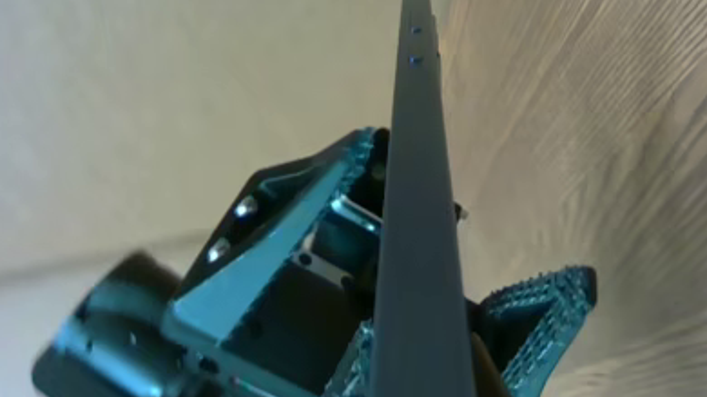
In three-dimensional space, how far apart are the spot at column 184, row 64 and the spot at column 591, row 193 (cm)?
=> The distance is about 40.4 cm.
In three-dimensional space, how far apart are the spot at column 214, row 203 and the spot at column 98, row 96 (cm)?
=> The distance is about 29.4 cm.
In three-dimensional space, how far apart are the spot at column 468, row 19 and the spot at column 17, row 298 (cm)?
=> The distance is about 81.6 cm.
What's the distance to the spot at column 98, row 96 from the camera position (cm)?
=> It's 61.4 cm away.
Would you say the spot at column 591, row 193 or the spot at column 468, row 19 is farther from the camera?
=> the spot at column 468, row 19
